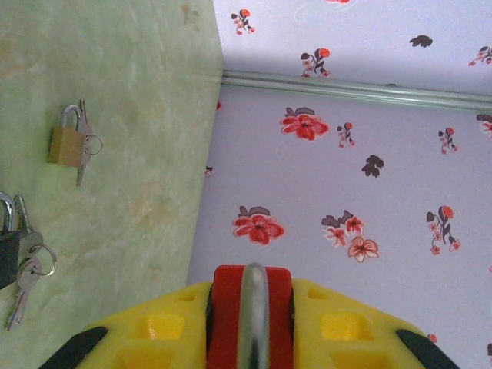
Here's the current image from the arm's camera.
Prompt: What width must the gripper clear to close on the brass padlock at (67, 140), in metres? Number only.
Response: 0.022

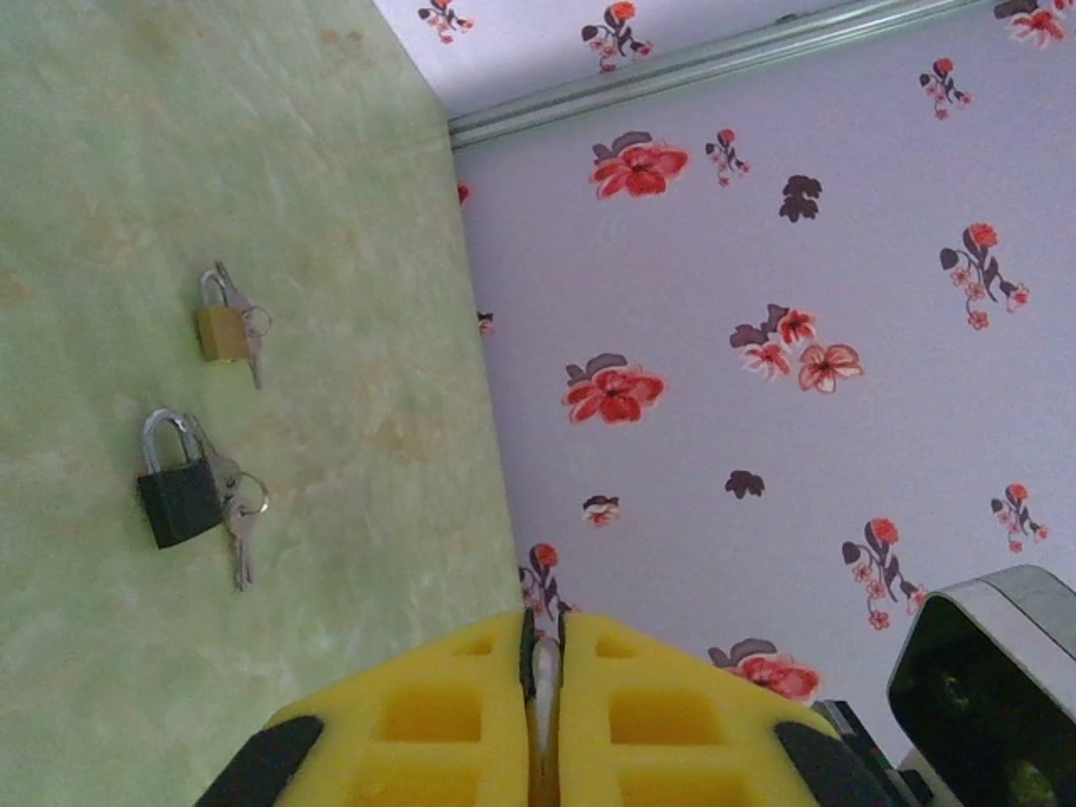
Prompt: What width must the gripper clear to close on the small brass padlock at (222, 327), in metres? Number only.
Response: 0.021

